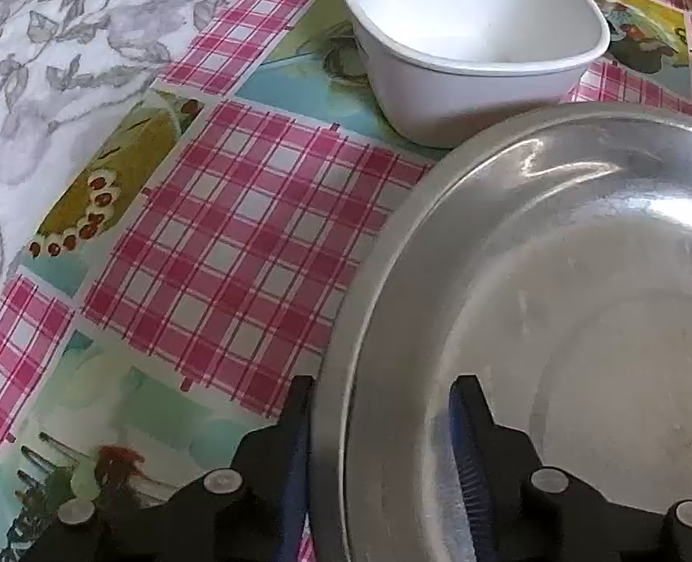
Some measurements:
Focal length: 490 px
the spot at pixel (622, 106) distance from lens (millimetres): 137
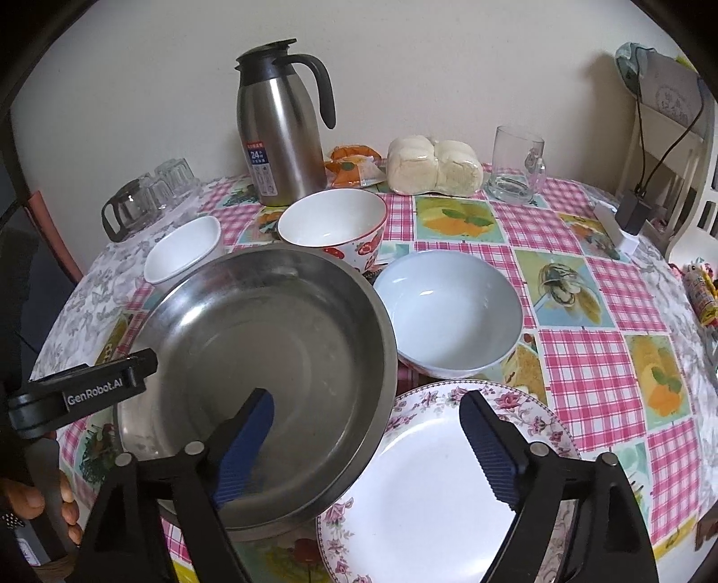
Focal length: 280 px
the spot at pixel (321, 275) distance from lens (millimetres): 215
